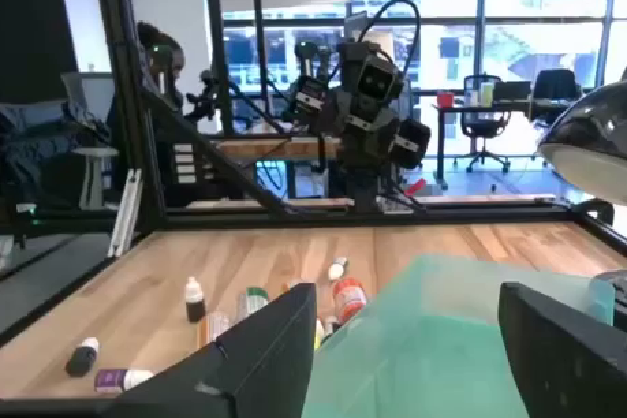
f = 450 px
What is the forward (approach-axis) distance from the jaw tips to the small dark bottle near (193, 299)? A rough figure will do.
Answer:
Around 13 inches to go.
Does the small dark bottle near (193, 299) appear on the left or right relative to the tool tip?
Answer:
Looks like left.
